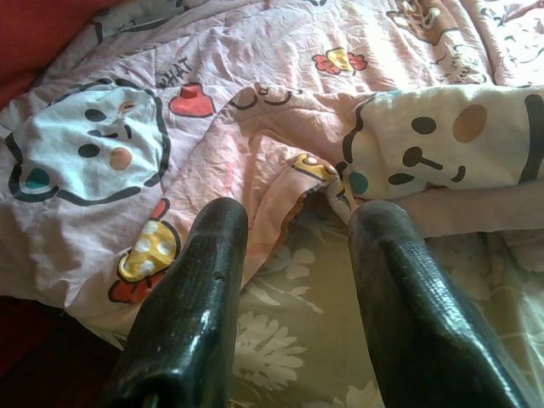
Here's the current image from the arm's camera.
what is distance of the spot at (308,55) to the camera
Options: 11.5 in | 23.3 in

23.3 in

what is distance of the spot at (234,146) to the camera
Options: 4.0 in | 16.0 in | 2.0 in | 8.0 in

16.0 in

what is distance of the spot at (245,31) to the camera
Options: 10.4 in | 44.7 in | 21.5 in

21.5 in

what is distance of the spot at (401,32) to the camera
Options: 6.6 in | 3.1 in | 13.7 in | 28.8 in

28.8 in

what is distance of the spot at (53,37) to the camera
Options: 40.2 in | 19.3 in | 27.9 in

19.3 in

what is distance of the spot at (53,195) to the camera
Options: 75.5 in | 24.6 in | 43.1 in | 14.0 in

14.0 in

